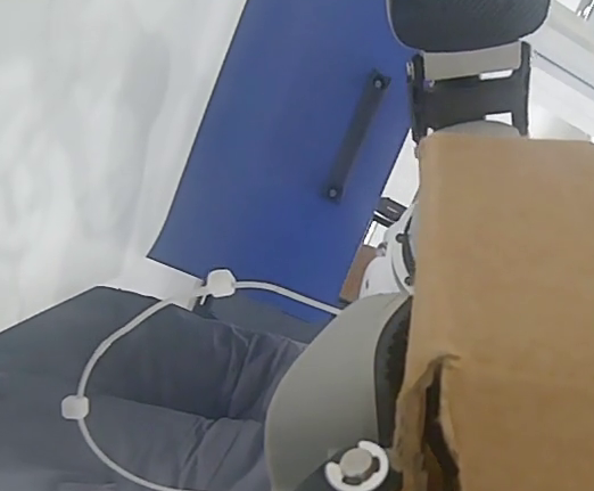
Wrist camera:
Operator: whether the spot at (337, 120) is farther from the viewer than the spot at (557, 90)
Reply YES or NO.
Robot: NO.
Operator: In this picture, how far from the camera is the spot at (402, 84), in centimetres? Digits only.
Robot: 60.0
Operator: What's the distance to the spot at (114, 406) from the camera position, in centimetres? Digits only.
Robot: 80.0
